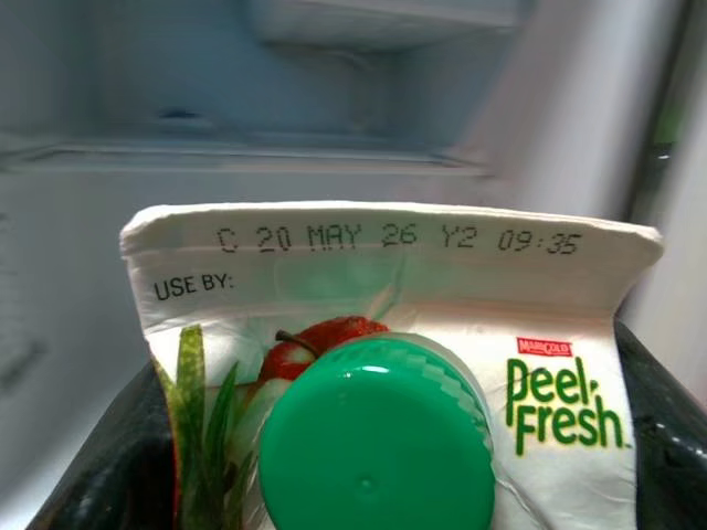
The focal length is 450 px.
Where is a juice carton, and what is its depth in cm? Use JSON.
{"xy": [386, 364], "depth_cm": 6.0}
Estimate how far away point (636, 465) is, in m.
0.061
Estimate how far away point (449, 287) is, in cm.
7.0
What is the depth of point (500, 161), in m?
0.373
